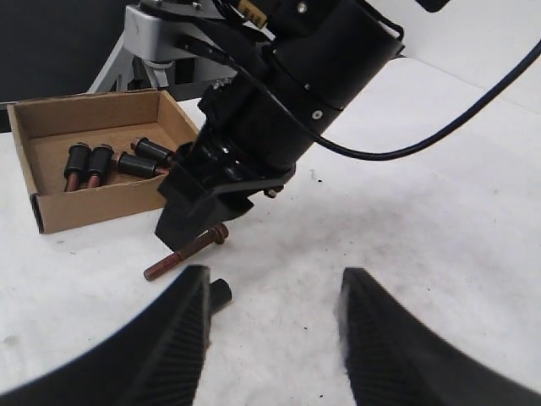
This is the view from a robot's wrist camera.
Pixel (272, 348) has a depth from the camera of 27.9 cm.
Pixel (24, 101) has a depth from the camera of 41.3 cm.
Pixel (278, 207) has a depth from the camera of 39.8 cm.
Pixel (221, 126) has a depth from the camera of 23.5 cm.
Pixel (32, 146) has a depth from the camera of 42.0 cm.
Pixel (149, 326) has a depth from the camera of 8.3 cm.
